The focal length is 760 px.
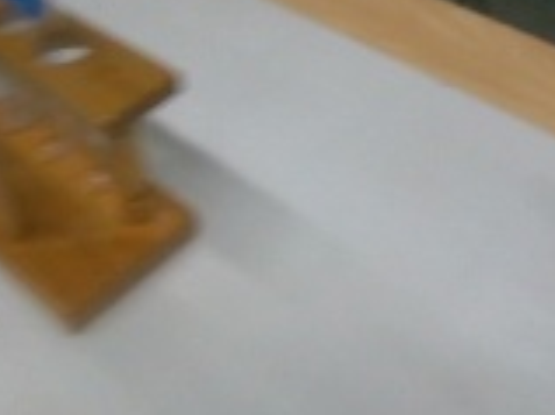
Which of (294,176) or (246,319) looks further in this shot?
(294,176)

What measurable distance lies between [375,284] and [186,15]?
0.702 ft

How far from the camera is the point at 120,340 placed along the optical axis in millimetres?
290

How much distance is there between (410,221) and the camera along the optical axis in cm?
33.0

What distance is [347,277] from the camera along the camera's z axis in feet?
1.018

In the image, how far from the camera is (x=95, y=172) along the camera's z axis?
12.94 inches

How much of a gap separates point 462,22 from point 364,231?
203 mm

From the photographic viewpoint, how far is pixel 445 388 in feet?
0.906

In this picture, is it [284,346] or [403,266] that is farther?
[403,266]

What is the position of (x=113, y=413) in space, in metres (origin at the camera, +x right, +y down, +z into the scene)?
(-0.057, 0.071, 0.270)

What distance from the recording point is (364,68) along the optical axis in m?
0.402

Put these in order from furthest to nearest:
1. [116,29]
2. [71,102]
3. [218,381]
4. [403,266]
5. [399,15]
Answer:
[399,15]
[116,29]
[403,266]
[218,381]
[71,102]

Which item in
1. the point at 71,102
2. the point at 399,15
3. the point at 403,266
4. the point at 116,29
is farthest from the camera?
the point at 399,15

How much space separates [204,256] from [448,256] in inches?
3.96

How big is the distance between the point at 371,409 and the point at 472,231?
0.314 feet

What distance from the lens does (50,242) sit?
0.993 feet

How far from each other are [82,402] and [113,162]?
3.41 inches

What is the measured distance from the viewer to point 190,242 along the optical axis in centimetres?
32.2

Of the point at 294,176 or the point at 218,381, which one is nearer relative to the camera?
the point at 218,381

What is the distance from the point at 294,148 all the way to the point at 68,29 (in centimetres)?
12.6

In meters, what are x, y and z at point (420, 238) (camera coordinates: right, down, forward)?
(0.060, 0.013, 0.323)

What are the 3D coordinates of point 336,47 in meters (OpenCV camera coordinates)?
(0.033, -0.089, 0.415)

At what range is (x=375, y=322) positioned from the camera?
0.295 m
